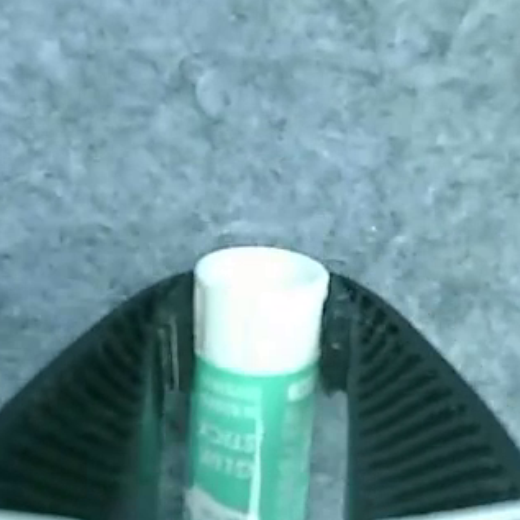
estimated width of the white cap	1.9 cm.
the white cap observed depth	10.7 cm.
